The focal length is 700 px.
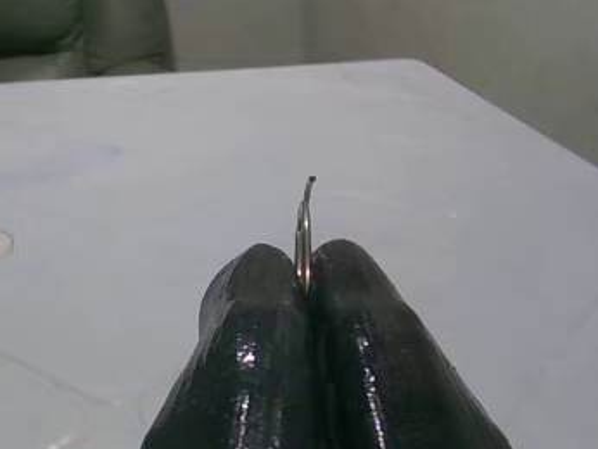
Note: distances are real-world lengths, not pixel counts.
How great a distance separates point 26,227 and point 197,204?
0.333ft

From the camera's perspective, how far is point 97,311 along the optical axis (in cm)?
31.5

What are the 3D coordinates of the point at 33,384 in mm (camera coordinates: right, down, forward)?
(-105, 63, 268)

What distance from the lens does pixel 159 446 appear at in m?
0.063

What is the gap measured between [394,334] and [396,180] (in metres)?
0.396

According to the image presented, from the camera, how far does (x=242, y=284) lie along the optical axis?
0.275 feet

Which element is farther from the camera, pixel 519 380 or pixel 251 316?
pixel 519 380

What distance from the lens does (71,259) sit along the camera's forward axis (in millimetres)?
360

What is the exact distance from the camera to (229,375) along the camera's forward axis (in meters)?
0.066

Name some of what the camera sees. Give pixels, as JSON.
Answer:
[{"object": "thin metal hook", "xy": [303, 213]}]

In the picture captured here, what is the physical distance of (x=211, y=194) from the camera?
1.442ft

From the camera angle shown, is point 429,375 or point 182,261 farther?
point 182,261

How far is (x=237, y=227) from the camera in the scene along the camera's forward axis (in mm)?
398

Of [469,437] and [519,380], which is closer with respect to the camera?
[469,437]

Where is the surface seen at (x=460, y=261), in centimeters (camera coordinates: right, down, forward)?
(8.0, 1.9, 36.2)

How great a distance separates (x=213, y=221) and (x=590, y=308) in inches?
7.82

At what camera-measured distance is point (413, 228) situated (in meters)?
0.397

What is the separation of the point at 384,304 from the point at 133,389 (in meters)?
0.211
